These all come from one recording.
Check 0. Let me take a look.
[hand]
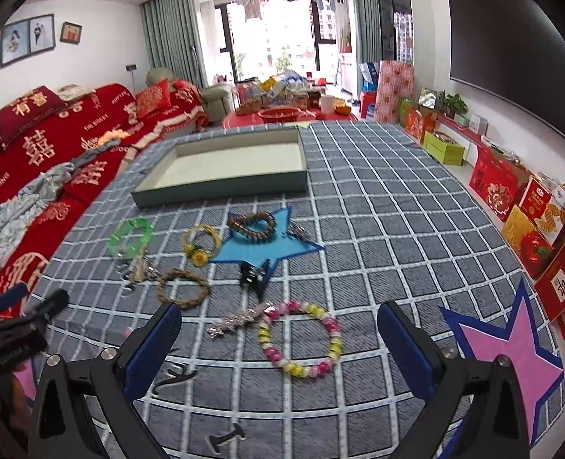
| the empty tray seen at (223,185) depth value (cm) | 32 |
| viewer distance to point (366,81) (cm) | 261 |
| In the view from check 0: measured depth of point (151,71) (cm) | 197 |
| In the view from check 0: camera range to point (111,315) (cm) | 20 |
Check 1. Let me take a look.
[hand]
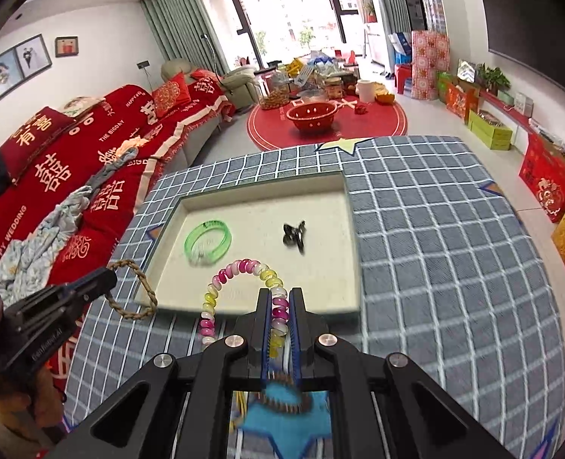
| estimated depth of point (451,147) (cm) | 36 |
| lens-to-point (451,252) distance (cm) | 23 |
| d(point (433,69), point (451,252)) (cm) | 246 |
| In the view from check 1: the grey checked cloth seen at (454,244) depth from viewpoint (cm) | 24 |
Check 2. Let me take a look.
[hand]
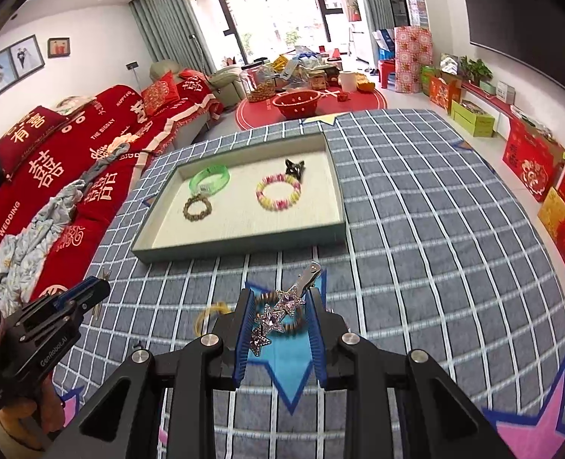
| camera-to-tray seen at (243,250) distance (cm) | 26 |
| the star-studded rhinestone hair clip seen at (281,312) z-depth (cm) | 12 |
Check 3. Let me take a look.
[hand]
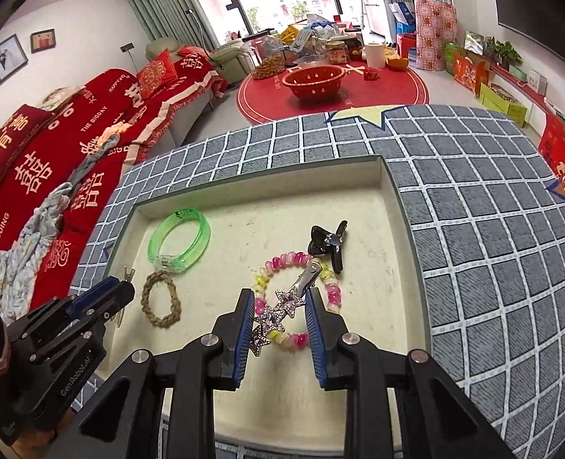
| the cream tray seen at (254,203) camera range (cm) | 23 |
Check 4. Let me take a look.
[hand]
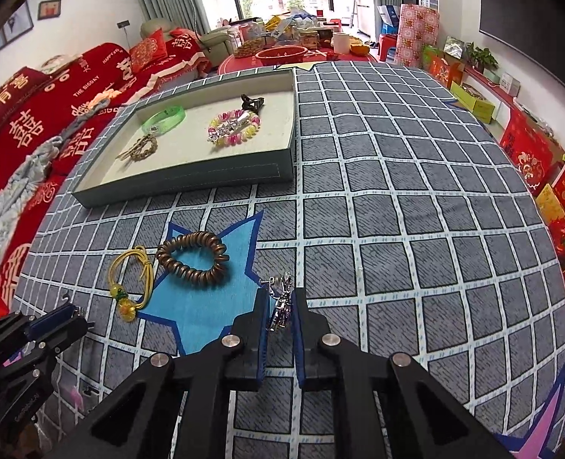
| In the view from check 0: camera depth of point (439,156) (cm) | 158 |
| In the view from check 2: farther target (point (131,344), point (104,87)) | point (104,87) |
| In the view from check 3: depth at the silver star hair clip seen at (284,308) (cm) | 12 |
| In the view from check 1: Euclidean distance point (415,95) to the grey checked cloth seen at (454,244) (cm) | 243 |
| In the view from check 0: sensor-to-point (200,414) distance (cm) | 13 |
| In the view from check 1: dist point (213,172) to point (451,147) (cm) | 52 |
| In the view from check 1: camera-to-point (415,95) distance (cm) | 183 |
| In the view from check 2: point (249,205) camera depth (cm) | 33 |
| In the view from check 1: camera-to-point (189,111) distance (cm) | 156 |
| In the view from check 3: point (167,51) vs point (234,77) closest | point (167,51) |
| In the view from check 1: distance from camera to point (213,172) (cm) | 50 |
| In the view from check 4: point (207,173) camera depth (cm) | 19 |
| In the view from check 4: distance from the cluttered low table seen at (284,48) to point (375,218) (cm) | 86 |
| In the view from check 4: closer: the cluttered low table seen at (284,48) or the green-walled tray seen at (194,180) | green-walled tray |
